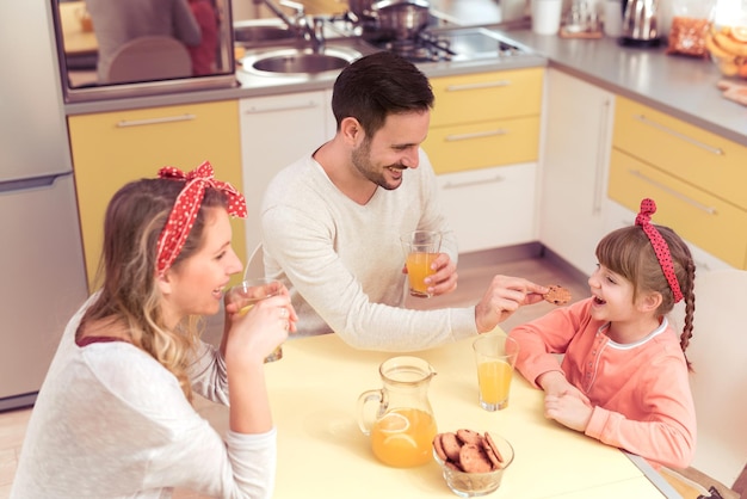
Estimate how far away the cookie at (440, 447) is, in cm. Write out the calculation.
Endpoints: (438, 434), (444, 461)
Physical size ≈ 4.3 cm
Size in pixels = √((444 - 438)² + (461 - 434)²) = 28 px
Focal length ≈ 1000 px
Distance = focal length · physical size / size in pixels = 1000 · 4.3 / 28 = 153.6 cm
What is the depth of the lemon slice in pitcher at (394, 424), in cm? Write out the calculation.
Endpoints: (375, 423), (410, 423)
Physical size ≈ 5.4 cm
Size in pixels = 410 - 375 = 35 px
Distance = focal length · physical size / size in pixels = 1000 · 5.4 / 35 = 154.3 cm
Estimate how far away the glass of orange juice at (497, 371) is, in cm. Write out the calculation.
Endpoints: (493, 331), (502, 409)
Physical size ≈ 13.2 cm
Size in pixels = √((502 - 493)² + (409 - 331)²) = 79 px
Distance = focal length · physical size / size in pixels = 1000 · 13.2 / 79 = 167.1 cm
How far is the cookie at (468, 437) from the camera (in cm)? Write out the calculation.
Endpoints: (456, 434), (481, 438)
Physical size ≈ 3.8 cm
Size in pixels = √((481 - 456)² + (438 - 434)²) = 25 px
Distance = focal length · physical size / size in pixels = 1000 · 3.8 / 25 = 152.0 cm
